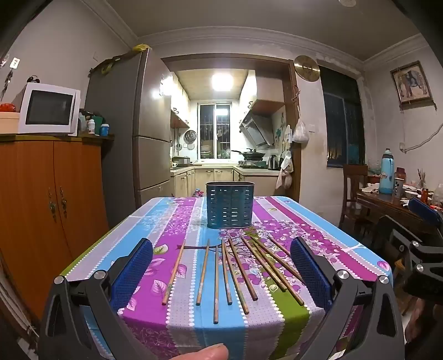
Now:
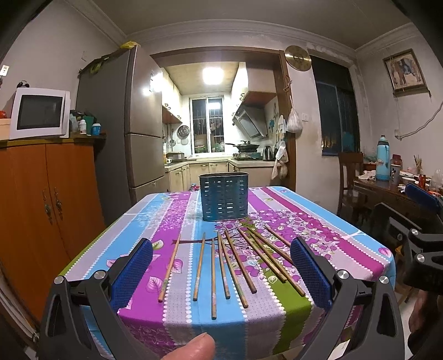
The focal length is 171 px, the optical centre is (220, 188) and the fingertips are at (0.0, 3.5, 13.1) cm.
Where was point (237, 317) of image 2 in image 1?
[238, 323]
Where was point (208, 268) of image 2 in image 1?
[211, 274]
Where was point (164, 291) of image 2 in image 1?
[168, 295]
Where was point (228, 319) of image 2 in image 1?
[229, 324]
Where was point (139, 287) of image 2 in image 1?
[141, 289]
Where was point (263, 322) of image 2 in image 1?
[262, 328]
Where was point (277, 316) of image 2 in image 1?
[276, 323]
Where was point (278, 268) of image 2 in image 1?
[279, 278]
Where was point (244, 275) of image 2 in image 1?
[246, 282]
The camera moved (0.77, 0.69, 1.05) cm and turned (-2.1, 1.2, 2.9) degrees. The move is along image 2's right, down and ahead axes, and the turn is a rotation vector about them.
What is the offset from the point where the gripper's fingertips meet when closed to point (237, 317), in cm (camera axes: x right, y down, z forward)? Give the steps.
Match in image 1: (238, 323)
Lens distortion: too large to triangulate
Depth by eye ≈ 18.8 cm
Right of the camera ≈ 2.4 cm
Down from the camera ≈ 18.0 cm
Offset = (right, down, depth) − fingertips = (2.4, 18.0, 18.8) − (0.0, 3.5, 13.1) = (2.4, 14.5, 5.7) cm
Between the fingers? no
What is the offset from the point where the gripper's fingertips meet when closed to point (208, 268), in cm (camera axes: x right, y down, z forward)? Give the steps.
Match in image 1: (211, 274)
Lens distortion: small
Corrected for the turn = (211, 274) rotated by (2.1, -1.2, -2.9) degrees = (212, 267)
Shift in x = 212 − 208 = 4 px, too small to triangulate
Depth by eye ≈ 30.7 cm
Right of the camera ≈ -2.4 cm
Down from the camera ≈ 15.5 cm
Offset = (right, down, depth) − fingertips = (-2.4, 15.5, 30.7) − (0.0, 3.5, 13.1) = (-2.4, 12.0, 17.6) cm
Between the fingers? no
